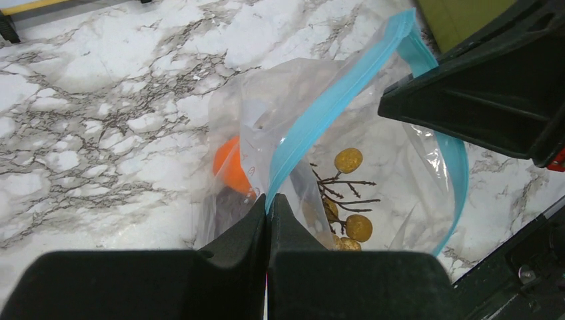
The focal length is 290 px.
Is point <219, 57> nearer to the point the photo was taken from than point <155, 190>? No
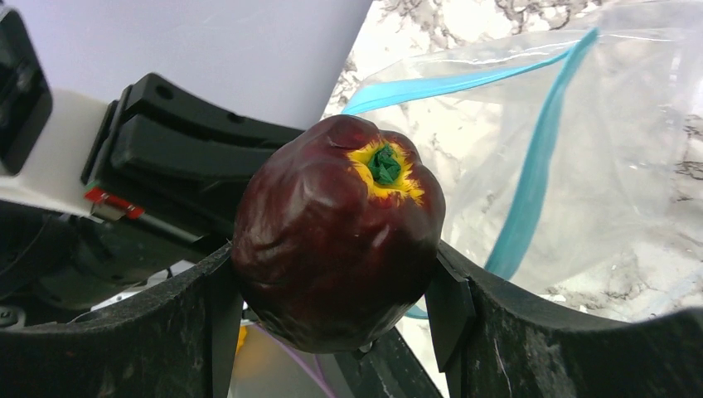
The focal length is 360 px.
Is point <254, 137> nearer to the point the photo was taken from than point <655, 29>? Yes
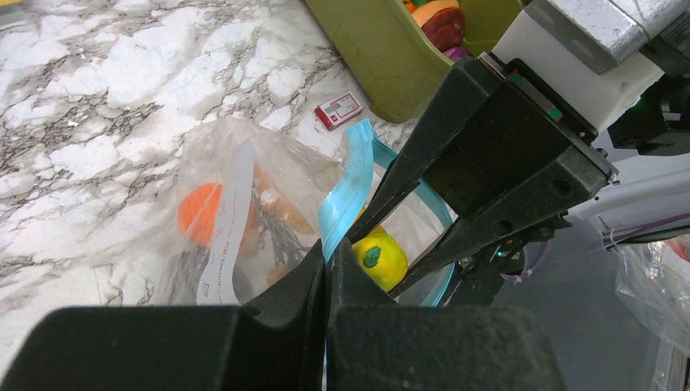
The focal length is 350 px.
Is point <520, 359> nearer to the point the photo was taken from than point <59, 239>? Yes
